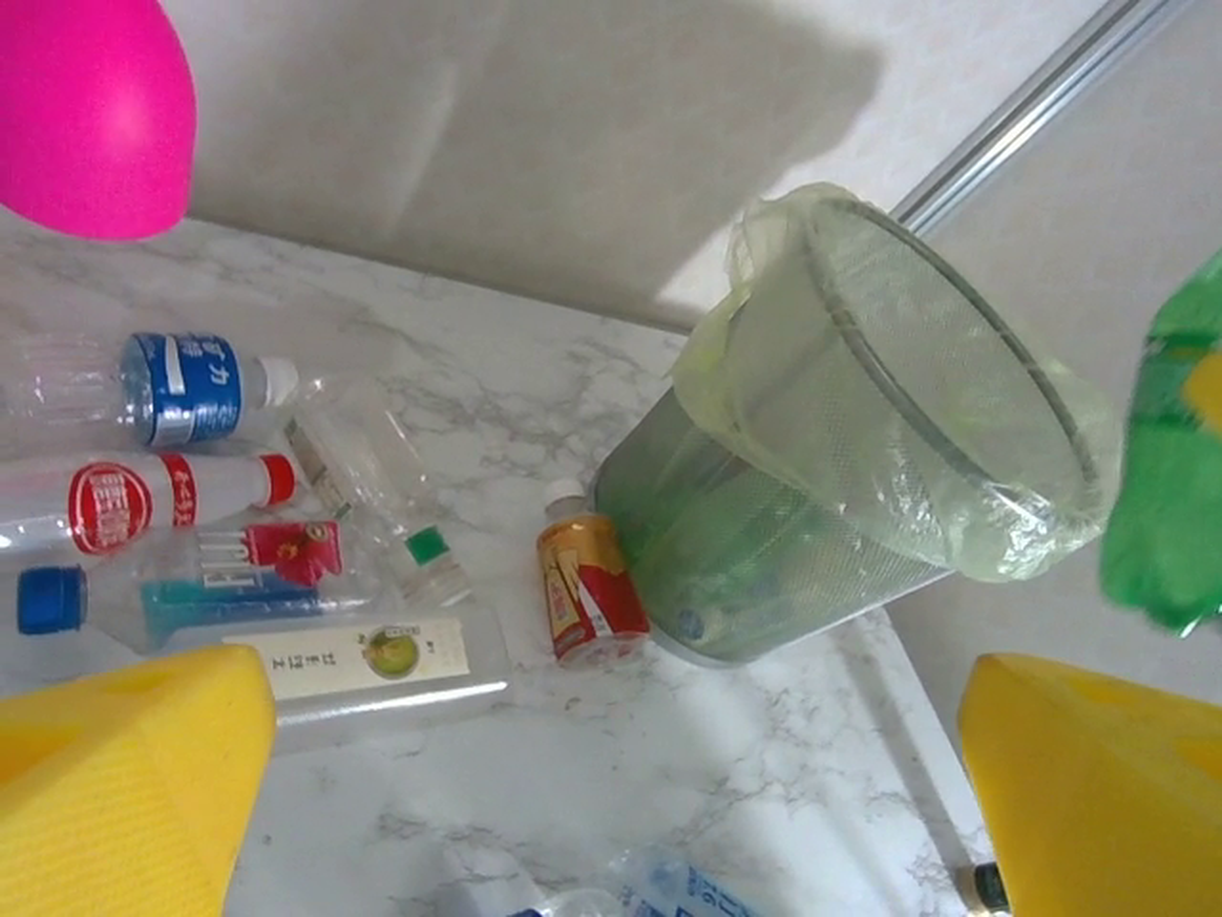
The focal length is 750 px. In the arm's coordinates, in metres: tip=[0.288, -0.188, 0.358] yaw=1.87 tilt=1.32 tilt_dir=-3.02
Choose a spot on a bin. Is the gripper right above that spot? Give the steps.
Bin: pixel (802, 495)
Going straight down, the gripper lands: below the picture
Gap right in the picture ≈ 0.227 m
Gap up in the picture ≈ 0.239 m
Picture right, in the arm's axes = (cos(yaw), sin(yaw)) = (cos(1.87), sin(1.87)) = (-0.295, 0.956)
Picture up, in the arm's axes = (-sin(yaw), cos(yaw)) = (-0.956, -0.295)
Move = gap right × picture right + gap up × picture up = 0.227 × (-0.295, 0.956) + 0.239 × (-0.956, -0.295) = (-0.295, 0.147) m
Goal = tip + move = (0.288, -0.188) + (-0.295, 0.147) = (-0.007, -0.041) m
Distance to move = √((-0.295)² + 0.147²) = 0.330 m
Lined up (within 0.02 m)? 0.330 ≥ 0.02, so no
